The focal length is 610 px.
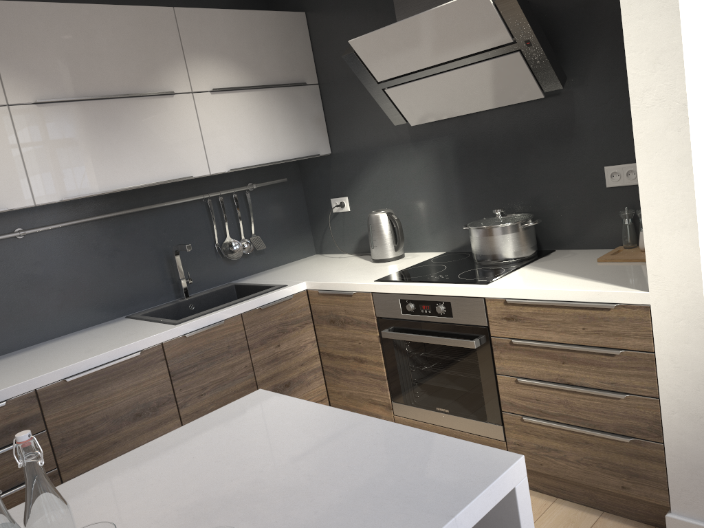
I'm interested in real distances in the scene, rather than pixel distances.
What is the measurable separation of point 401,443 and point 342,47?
2.59 m

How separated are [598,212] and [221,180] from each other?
6.49 ft

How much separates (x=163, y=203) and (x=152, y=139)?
16.5 inches

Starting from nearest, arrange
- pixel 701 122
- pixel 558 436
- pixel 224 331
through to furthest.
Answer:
1. pixel 701 122
2. pixel 558 436
3. pixel 224 331

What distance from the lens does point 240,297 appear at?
3.29 metres

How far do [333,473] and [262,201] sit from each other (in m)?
2.63

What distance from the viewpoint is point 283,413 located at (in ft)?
4.77

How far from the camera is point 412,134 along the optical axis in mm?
3104

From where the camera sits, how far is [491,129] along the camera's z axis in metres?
2.78

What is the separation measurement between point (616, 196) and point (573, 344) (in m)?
0.73

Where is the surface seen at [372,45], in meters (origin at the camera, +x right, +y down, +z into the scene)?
(0.09, -0.96, 2.66)

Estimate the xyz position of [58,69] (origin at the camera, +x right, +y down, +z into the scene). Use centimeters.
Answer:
(-121, -80, 251)

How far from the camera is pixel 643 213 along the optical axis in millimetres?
1816

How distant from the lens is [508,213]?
2827 mm

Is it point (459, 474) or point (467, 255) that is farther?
point (467, 255)

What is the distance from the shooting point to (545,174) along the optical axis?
2650mm

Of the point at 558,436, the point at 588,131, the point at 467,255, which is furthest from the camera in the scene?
the point at 467,255

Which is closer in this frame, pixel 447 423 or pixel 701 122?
pixel 701 122

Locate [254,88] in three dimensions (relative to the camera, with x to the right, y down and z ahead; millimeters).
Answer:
(-508, -918, 3186)

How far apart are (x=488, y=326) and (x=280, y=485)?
4.59ft

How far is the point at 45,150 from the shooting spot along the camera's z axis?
8.12 ft

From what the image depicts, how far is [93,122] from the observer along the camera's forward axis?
2.61 metres

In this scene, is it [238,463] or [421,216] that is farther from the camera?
[421,216]
